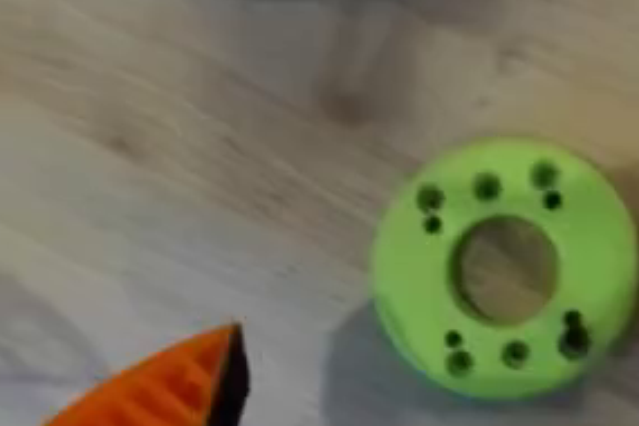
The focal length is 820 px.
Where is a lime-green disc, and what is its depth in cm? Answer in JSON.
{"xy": [512, 178], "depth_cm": 26.7}
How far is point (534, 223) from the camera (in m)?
0.269
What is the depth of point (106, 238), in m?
0.315
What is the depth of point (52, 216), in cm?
31.8
